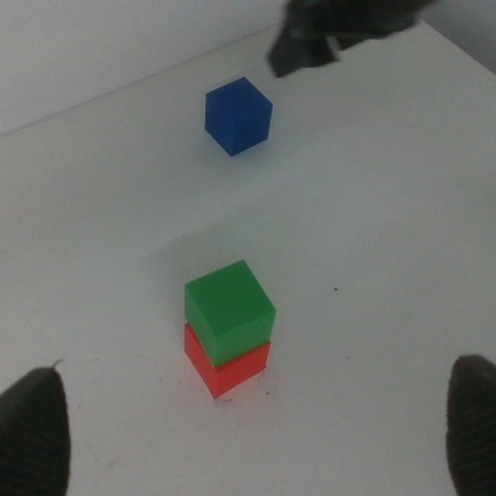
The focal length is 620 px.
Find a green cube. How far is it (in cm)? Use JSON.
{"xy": [230, 306], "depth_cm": 43.8}
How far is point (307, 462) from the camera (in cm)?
48.6
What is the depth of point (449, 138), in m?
0.69
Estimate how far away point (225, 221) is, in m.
0.62
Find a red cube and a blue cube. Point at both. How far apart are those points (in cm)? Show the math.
Red cube: at (232, 374), depth ~ 48.8 cm
Blue cube: at (237, 116), depth ~ 62.8 cm
Gap across the image ~ 23.2 cm
Depth gap = 62.8 - 48.8 = 14.0 cm
Distance = sqrt(gap across the image**2 + depth gap**2) = sqrt(23.2**2 + 14.0**2) = 27.1 cm
